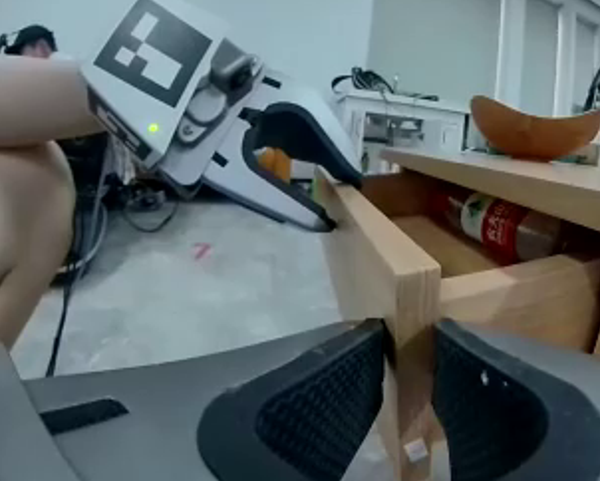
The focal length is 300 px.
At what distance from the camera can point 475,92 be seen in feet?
7.958

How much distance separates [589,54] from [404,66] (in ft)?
9.579

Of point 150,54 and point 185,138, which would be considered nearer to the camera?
point 150,54

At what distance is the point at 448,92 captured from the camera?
242.8cm

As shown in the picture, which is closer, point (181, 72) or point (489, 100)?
point (181, 72)

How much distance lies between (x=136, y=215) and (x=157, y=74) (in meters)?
1.655

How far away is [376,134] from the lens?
252.6 cm

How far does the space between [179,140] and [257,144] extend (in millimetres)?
77

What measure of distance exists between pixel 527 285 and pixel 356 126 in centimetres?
193.5

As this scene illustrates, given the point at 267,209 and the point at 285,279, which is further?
the point at 285,279

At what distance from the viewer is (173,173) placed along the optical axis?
0.199m

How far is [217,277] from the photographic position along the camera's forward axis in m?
1.017

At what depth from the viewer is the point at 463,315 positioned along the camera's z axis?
0.106m

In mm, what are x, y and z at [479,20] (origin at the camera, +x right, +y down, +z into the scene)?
(1697, -2235, 2139)

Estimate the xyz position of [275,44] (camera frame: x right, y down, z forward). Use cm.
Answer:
(-29.0, -153.0, 216.7)

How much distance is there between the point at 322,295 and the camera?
2.970 ft

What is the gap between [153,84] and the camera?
0.162m
